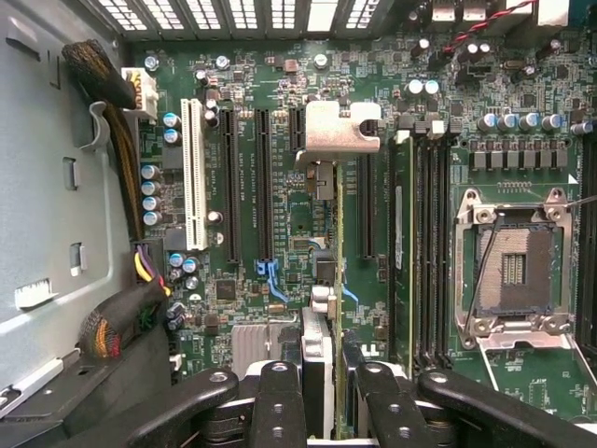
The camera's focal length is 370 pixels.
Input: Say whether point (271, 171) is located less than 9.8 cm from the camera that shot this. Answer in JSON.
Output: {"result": false}
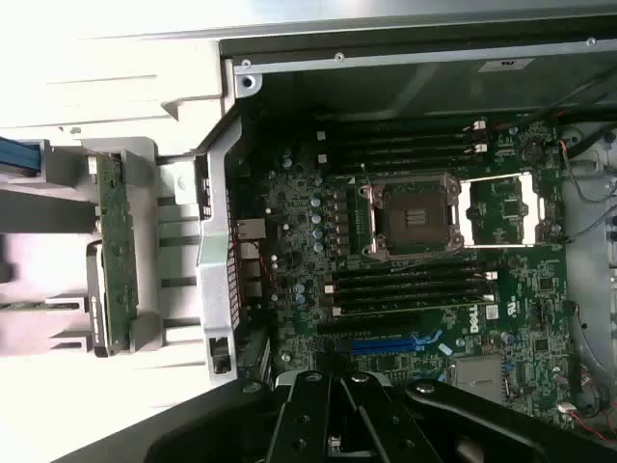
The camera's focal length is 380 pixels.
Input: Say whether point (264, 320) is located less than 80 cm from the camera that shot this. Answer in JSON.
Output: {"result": true}
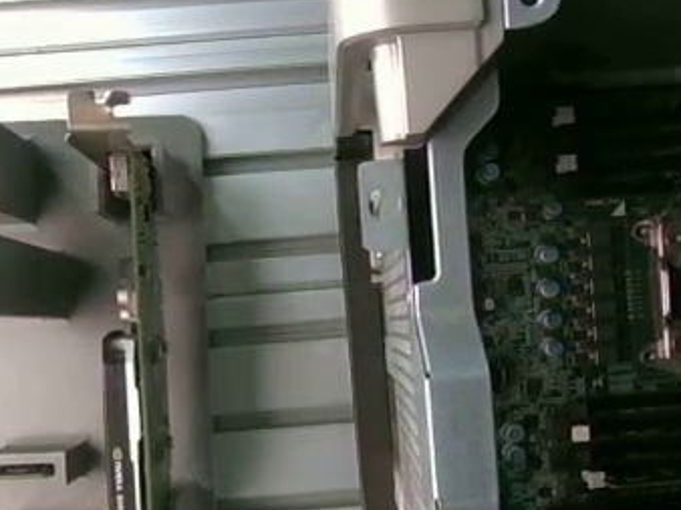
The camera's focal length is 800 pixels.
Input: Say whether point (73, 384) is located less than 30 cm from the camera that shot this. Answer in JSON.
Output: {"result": false}
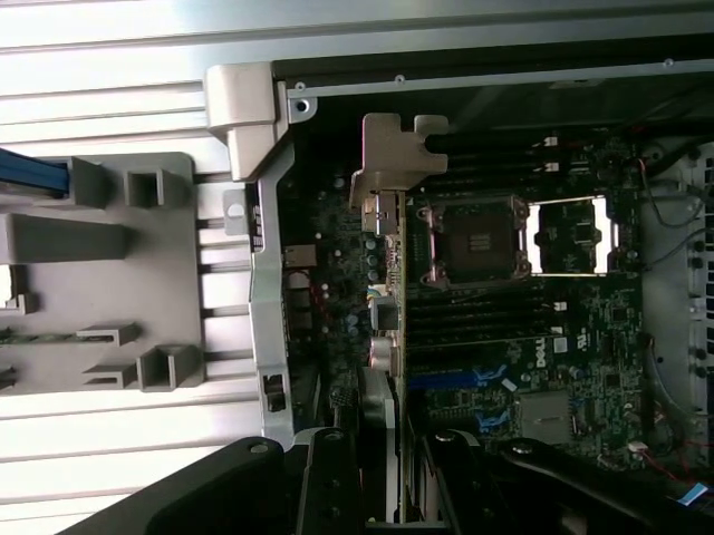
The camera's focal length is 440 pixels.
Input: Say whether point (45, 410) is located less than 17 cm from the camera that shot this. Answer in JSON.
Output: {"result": false}
